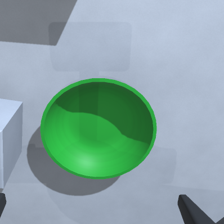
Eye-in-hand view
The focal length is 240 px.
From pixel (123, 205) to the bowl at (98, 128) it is 112 millimeters.
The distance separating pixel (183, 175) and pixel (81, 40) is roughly 180 millimeters.
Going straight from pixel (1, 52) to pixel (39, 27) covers 39 millimeters.
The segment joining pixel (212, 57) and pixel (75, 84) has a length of 121 millimeters.
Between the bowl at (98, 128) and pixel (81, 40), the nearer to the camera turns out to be pixel (81, 40).
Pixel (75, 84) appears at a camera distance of 187 millimeters.
